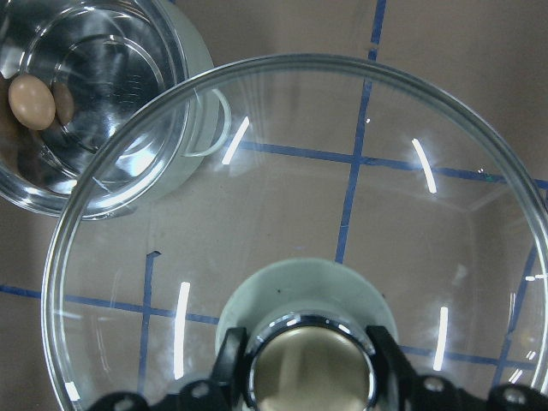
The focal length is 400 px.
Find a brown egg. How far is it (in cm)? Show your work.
Location: (31, 98)
Endpoints: (13, 112), (51, 92)
Size in the image = √((51 - 13)² + (112 - 92)²) = 43 px
True size ≈ 4.3 cm
Distance = focal length × true size / size in the image = 400 × 4.3 / 43 = 40.0 cm
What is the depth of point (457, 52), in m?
0.453
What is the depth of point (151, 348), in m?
0.529
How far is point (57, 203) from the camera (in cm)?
39.1
